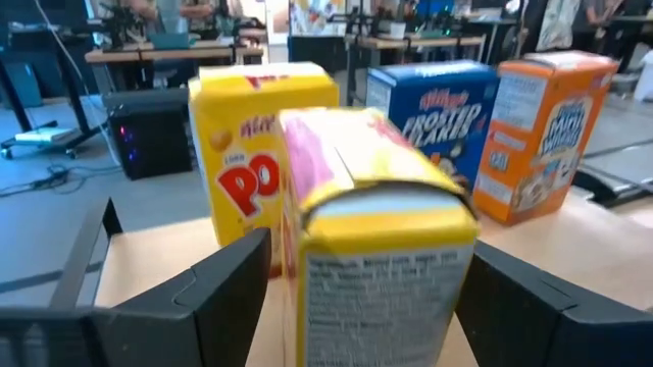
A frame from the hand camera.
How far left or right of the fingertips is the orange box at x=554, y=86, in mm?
right by 137 millimeters
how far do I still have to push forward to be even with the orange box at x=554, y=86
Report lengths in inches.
~5.0 inches
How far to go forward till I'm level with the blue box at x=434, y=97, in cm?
~10.3 centimeters
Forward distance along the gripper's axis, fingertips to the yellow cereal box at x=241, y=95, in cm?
~6.6 centimeters
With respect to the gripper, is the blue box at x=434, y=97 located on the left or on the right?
right
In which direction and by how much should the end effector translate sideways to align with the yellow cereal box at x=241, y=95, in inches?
left by 2.0 inches
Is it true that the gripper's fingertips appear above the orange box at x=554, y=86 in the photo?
no
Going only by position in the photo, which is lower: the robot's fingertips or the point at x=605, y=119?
the robot's fingertips
